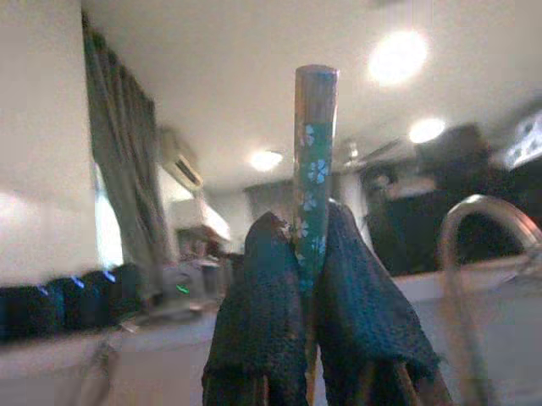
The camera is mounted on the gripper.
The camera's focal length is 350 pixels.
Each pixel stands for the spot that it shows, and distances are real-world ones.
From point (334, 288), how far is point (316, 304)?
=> 0.4 in
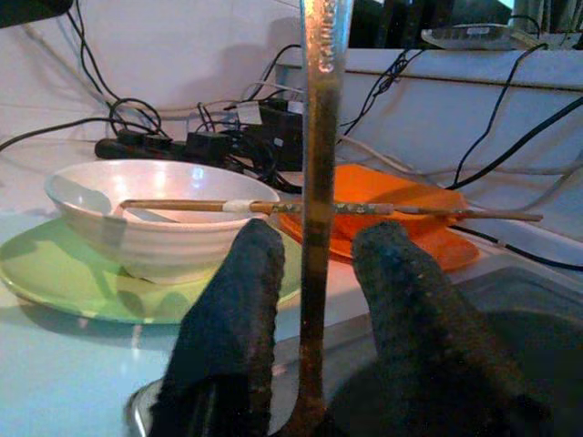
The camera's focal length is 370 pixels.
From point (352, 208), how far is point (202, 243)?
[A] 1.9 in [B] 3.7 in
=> B
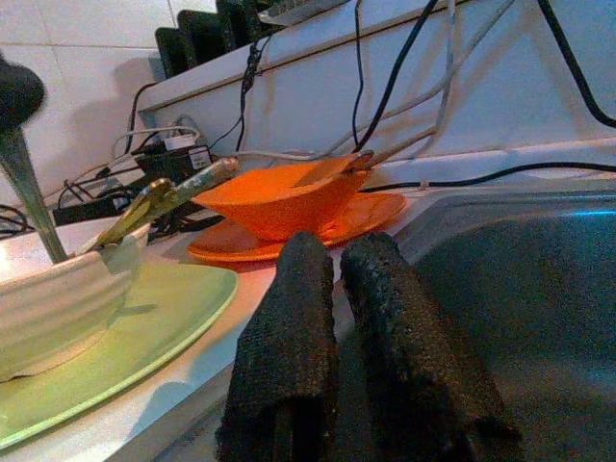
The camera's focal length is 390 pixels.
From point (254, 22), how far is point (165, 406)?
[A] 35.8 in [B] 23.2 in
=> B
